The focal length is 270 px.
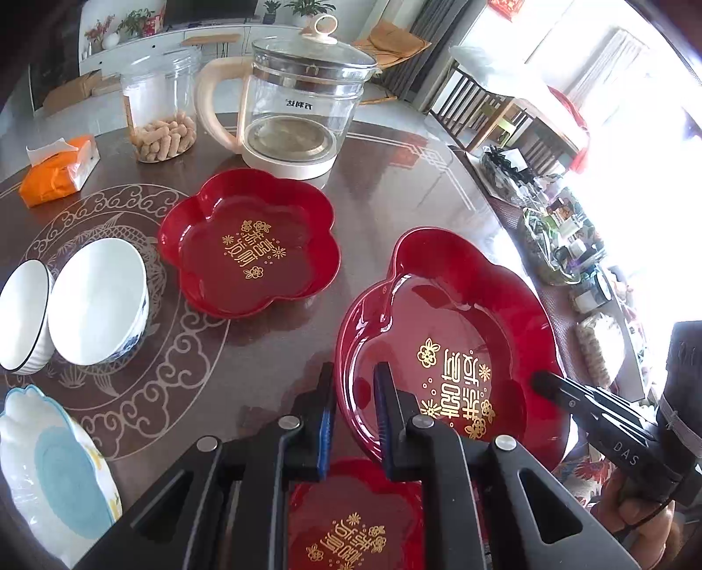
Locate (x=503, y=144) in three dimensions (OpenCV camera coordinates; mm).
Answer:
(1164, -1235, 1622)

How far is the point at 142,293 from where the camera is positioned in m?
0.158

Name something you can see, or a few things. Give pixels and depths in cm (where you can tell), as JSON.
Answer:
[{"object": "red flower-shaped plate", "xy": [443, 324], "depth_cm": 16.7}, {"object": "glass kettle", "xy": [303, 114]}, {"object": "orange tissue pack", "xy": [59, 169]}]

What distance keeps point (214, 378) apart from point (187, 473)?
0.554 ft

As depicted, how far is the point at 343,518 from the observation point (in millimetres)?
178

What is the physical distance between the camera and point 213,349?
21.3 cm

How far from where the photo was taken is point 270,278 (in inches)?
10.03

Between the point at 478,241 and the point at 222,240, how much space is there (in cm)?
38.1

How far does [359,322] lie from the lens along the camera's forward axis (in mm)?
129

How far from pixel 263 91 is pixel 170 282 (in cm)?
23.3

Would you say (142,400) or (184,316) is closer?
(142,400)

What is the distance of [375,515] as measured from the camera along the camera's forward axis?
186 millimetres

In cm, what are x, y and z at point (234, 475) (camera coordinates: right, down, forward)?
(-3.7, 5.3, 6.4)

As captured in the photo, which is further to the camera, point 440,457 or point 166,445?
point 166,445

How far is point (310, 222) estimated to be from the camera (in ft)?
0.940

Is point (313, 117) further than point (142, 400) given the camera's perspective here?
Yes

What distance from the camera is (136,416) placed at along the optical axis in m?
0.160

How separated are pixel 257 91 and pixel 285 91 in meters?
0.038
